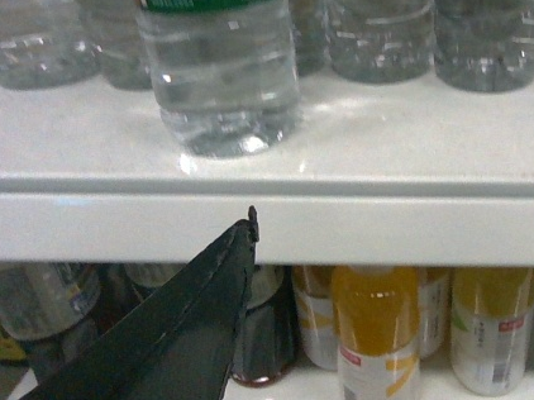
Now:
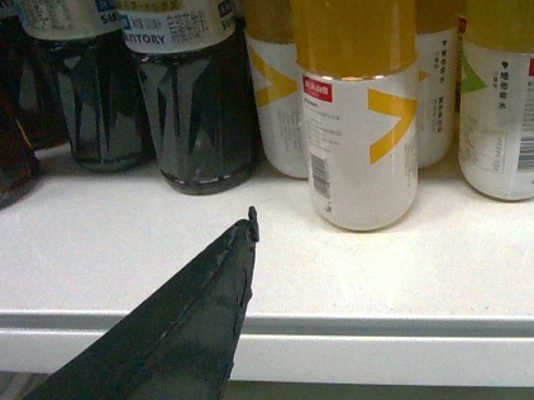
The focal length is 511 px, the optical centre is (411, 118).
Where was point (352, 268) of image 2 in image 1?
out of view
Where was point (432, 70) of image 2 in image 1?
[430, 308]
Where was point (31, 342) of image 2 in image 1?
out of view
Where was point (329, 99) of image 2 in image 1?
[358, 363]
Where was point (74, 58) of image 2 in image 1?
hidden
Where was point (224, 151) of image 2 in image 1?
[275, 360]
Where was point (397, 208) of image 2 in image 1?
out of view
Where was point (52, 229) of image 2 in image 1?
out of view
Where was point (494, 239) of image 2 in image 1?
out of view
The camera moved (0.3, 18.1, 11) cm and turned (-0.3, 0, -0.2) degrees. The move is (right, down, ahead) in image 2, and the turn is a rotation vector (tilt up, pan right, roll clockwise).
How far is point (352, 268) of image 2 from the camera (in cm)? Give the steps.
In image 1: out of view, so can't triangulate
Depth ~ 27.3 cm
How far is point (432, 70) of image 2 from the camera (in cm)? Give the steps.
In image 1: (430, 308)
Lens distortion: small
With the camera's turn undone = (430, 308) rotated by (0.3, 0, 0.2) degrees = (429, 305)
Disparity in y = 305 - 70 = 235 px
Pixels from centre = 305 - 118 = 187 px
Depth = (focal length * move down - pixels from centre * move ahead) / disparity = (511 * 18.1 - 187 * 11) / 235 = (9249.1 - 2057) / 235 = 7192.1 / 235 = 30.6 cm
